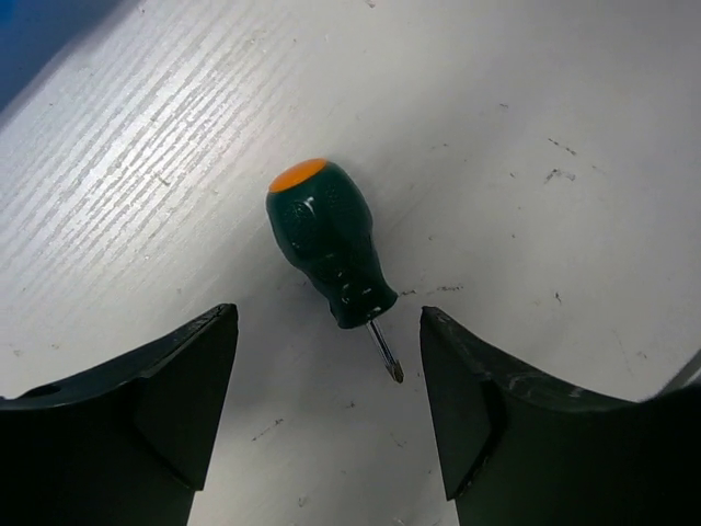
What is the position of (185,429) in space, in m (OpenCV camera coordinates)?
(-0.038, 0.039, 0.103)

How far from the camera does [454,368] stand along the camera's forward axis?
10.3 centimetres

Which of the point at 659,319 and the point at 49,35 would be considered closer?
the point at 49,35

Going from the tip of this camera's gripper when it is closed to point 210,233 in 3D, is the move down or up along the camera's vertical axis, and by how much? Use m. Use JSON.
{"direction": "up", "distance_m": 0.029}

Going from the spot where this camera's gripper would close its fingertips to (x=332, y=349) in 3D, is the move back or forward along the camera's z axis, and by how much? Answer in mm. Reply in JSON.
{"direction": "forward", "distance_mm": 31}

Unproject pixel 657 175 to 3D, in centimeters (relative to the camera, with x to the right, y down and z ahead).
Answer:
(14.3, -4.1, 19.3)

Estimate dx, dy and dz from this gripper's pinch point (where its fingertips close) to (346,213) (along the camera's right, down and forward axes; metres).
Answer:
(0.007, -0.034, -0.009)

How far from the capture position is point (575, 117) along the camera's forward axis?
0.590 ft

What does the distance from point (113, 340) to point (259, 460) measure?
0.079 meters

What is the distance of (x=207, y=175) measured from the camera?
15.8 cm

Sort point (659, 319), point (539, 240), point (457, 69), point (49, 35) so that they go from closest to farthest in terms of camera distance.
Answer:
point (49, 35) → point (457, 69) → point (539, 240) → point (659, 319)

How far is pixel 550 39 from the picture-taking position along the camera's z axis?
0.562 feet

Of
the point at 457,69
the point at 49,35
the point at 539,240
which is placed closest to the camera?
the point at 49,35

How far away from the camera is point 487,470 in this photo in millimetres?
79

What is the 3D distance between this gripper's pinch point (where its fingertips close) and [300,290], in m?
0.027

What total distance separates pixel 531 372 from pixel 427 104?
0.117 meters

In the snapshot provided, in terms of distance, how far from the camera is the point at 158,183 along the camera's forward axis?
15.6cm

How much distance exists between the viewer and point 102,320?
16.1cm

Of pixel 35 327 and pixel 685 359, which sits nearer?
pixel 35 327

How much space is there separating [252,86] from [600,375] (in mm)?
206

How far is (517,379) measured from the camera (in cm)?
8.2

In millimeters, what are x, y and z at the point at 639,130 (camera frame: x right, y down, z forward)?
(130, -60, 187)

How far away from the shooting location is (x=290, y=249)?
5.65 inches

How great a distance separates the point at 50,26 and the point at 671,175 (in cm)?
25.5

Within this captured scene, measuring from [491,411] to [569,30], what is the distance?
0.167m

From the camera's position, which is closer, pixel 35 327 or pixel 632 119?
pixel 35 327

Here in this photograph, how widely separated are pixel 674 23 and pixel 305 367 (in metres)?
0.212
